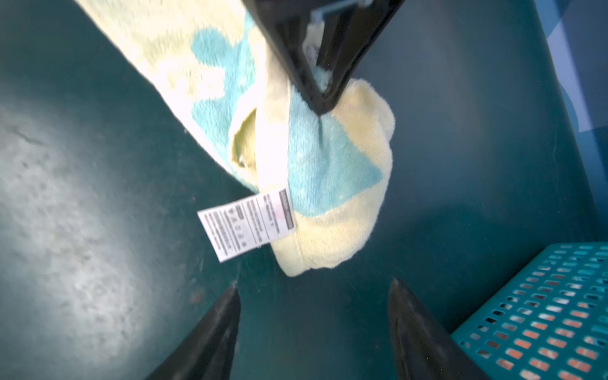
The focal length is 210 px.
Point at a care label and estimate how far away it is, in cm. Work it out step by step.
Pixel: (241, 224)
Edges: (208, 237), (291, 203)
Apparent size = √((291 - 208)² + (237 - 203)²) = 90 px
Actual size ≈ 5.2 cm
Distance from the camera = focal length · actual size / apparent size = 210 · 5.2 / 90 = 12.1 cm
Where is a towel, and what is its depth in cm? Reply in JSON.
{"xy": [195, 45], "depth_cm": 12.4}
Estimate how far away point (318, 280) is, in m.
0.150
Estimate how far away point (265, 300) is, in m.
0.138
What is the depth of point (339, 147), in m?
0.125
